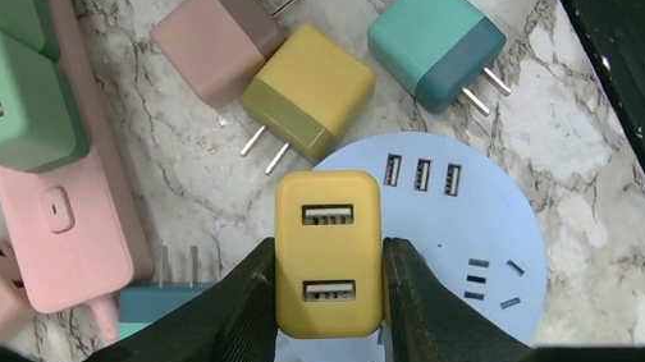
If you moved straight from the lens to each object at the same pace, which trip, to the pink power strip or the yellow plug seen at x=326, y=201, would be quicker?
the yellow plug
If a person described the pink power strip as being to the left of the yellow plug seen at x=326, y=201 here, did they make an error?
no
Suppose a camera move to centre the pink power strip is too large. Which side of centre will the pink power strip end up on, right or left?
right
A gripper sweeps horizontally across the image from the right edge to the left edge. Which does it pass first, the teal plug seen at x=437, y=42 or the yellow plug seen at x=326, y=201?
the teal plug
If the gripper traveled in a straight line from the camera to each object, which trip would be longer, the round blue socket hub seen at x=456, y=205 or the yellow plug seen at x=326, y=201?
the round blue socket hub
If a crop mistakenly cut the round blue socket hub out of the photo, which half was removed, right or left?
right
